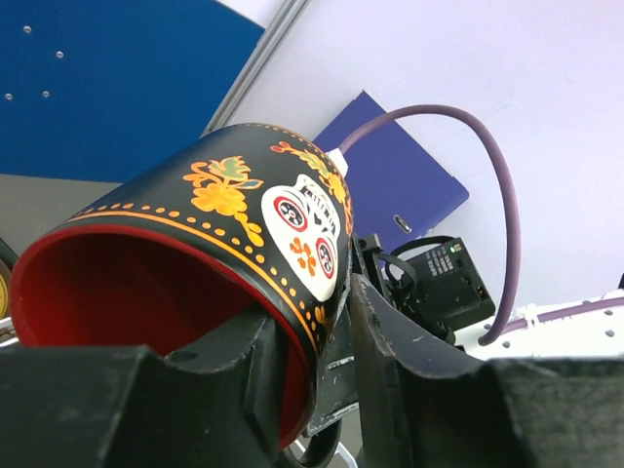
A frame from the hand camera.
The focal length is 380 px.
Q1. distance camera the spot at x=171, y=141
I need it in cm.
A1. 59.7

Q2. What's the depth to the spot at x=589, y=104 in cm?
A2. 59.6

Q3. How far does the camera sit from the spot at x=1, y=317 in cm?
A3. 36.3

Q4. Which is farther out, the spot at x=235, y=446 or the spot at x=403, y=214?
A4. spot at x=403, y=214

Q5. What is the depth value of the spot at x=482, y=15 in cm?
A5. 63.6

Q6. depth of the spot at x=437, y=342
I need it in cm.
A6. 8.3

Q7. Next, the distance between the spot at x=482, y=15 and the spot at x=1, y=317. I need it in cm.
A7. 78.5

